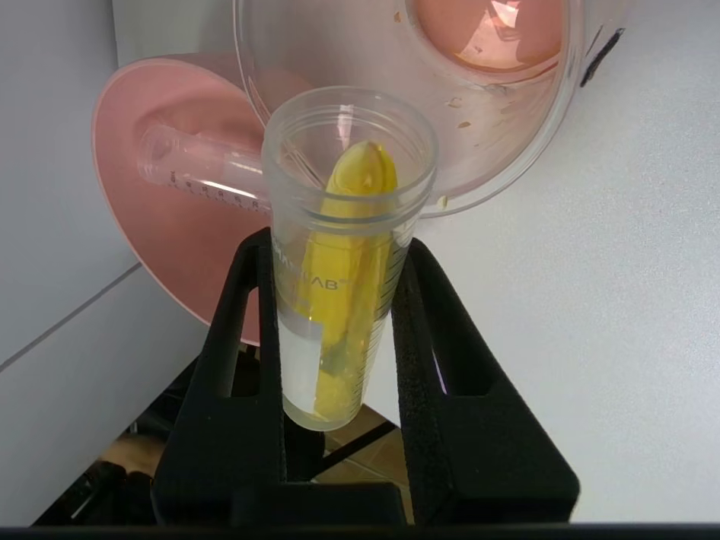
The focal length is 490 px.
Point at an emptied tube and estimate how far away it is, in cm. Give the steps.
Location: (189, 162)
Edge pixels: (199, 196), (214, 141)
Size in the image = sqrt((214 - 199)**2 + (196 - 141)**2) = 57 px
Real size ~ 2.9 cm
Depth = focal length * real size / size in the image = 490 * 2.9 / 57 = 24.9 cm
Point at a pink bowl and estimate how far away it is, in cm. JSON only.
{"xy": [186, 230], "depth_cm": 29.3}
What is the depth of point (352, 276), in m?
0.10
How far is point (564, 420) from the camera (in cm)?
27.8
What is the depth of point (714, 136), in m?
0.17
